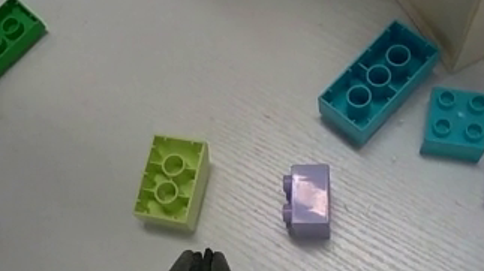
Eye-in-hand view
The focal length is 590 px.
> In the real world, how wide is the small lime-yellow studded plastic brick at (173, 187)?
36mm or so.
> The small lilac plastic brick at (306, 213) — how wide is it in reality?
Maybe 22mm.
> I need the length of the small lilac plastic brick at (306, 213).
Estimated 38mm.
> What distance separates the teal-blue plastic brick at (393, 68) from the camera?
I'd say 320mm.
